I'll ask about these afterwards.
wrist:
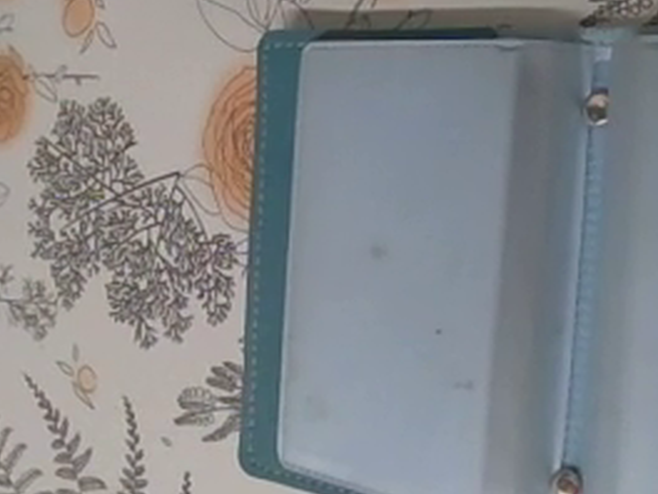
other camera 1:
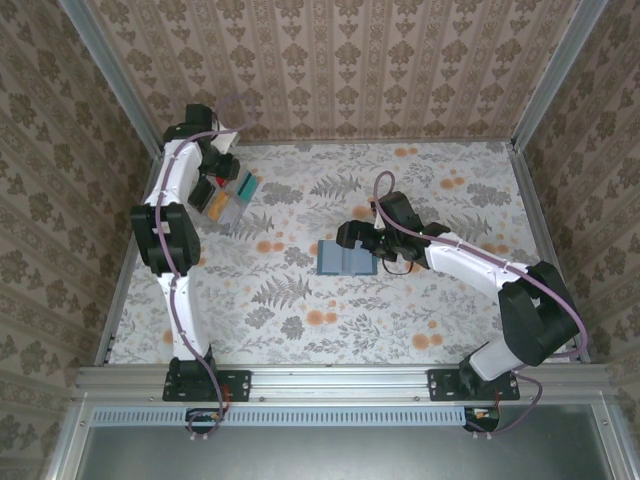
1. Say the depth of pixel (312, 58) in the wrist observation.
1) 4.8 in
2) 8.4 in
2) 8.4 in
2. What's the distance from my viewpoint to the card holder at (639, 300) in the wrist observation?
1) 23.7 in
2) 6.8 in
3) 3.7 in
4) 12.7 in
2) 6.8 in
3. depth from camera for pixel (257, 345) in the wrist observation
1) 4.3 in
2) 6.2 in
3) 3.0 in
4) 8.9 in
4) 8.9 in
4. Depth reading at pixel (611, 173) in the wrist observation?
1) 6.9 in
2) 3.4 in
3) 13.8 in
1) 6.9 in
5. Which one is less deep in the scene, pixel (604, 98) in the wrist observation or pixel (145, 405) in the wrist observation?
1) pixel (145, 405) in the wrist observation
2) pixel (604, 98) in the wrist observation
2) pixel (604, 98) in the wrist observation
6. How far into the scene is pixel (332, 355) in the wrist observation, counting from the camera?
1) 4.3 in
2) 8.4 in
2) 8.4 in
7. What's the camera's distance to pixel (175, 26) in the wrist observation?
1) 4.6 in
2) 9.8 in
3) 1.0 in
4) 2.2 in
2) 9.8 in
